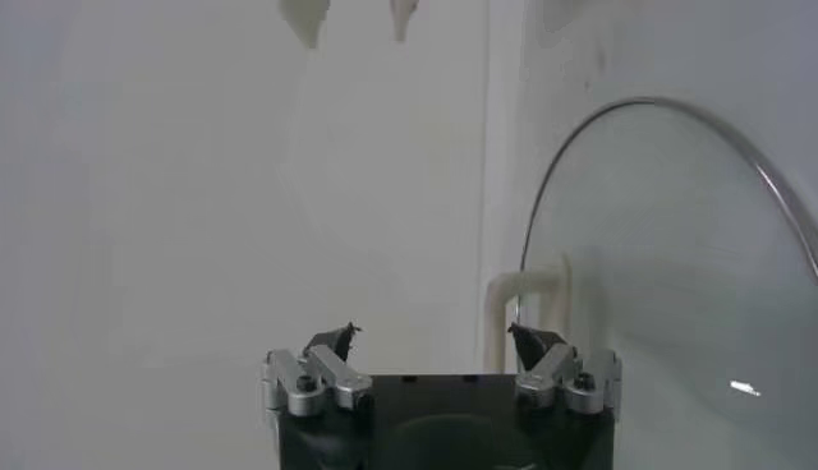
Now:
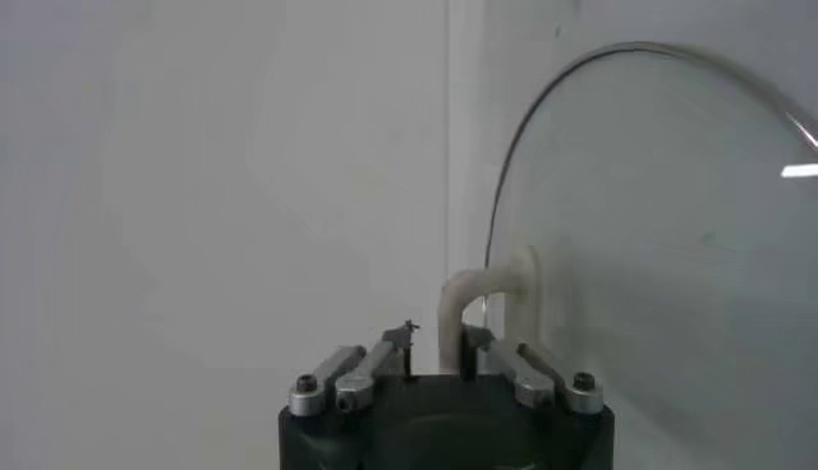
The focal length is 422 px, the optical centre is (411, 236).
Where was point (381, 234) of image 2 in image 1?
[421, 254]
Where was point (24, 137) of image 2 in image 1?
[126, 159]
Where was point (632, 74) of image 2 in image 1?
[644, 121]
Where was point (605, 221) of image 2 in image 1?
[623, 237]
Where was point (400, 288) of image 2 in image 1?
[437, 304]
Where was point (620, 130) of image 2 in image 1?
[635, 164]
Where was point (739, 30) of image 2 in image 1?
[718, 94]
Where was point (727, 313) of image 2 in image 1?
[714, 302]
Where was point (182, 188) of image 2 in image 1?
[249, 206]
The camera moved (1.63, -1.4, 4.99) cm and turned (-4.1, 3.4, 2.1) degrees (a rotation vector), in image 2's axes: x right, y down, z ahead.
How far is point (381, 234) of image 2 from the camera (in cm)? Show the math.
Match in image 1: (421, 254)
Lens distortion: small
Without the rotation = (421, 254) rotated by (4.1, -3.4, -2.1) degrees = (396, 224)
Disparity in x = 396 - 381 = 15 px
Pixels from centre = 396 - 411 = -15 px
Depth = (focal length * move right - pixels from centre * move ahead) / disparity = (422 * 1.63 - (-15) * 4.99) / 15 = (687.86 - (-74.85)) / 15 = 762.71 / 15 = 50.8 cm
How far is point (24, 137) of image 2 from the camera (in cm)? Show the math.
Match in image 1: (126, 159)
Lens distortion: small
Without the rotation = (126, 159) rotated by (4.1, -3.4, -2.1) degrees = (80, 135)
Disparity in x = 80 - 24 = 56 px
Pixels from centre = 80 - 411 = -331 px
Depth = (focal length * move right - pixels from centre * move ahead) / disparity = (422 * 1.63 - (-331) * 4.99) / 56 = (687.86 - (-1651.69)) / 56 = 2339.55 / 56 = 41.8 cm
